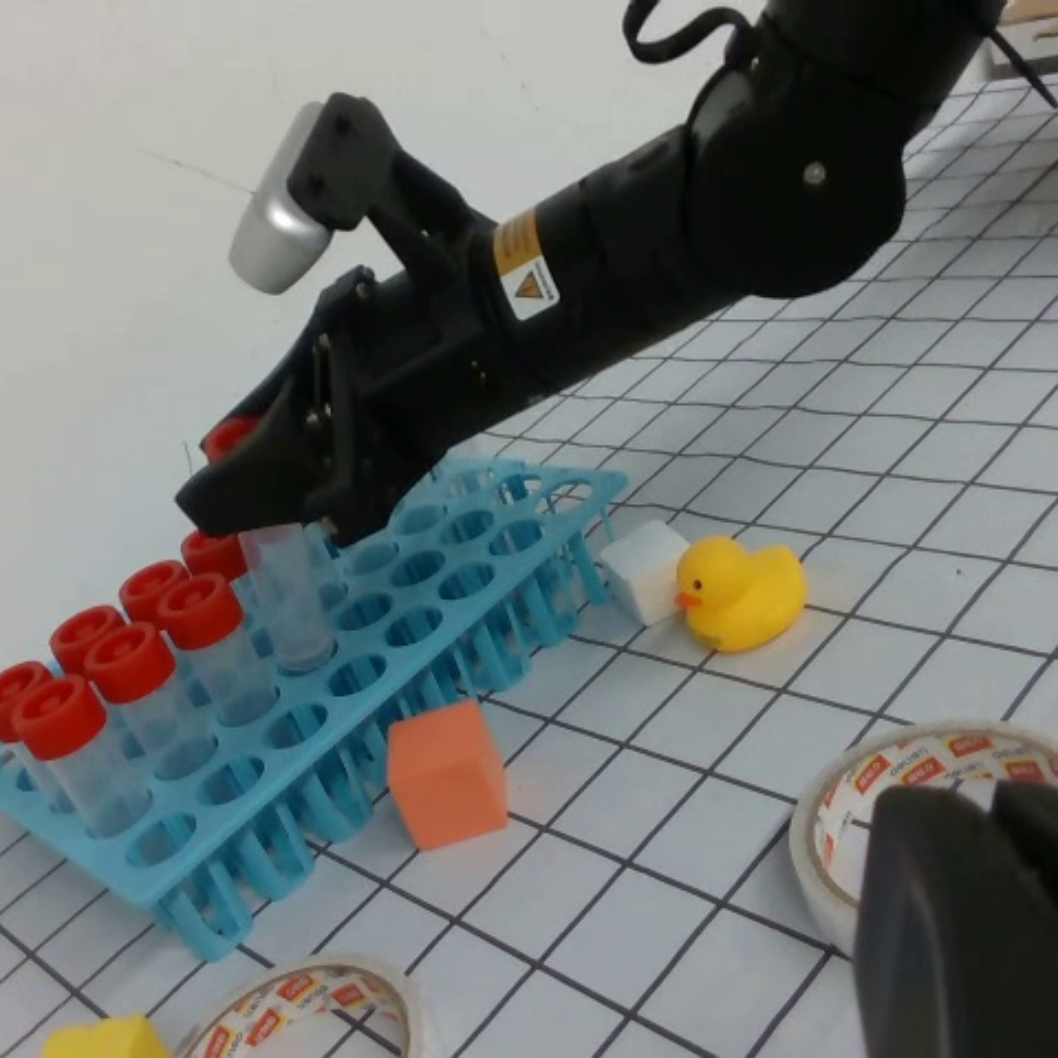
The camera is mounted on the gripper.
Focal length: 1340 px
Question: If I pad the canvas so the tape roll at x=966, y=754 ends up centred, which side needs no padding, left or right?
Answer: Left

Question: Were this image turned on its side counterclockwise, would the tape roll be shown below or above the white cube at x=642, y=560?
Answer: Above

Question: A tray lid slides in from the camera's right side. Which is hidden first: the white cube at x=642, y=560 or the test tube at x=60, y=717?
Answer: The white cube

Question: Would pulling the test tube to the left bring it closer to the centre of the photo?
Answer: No

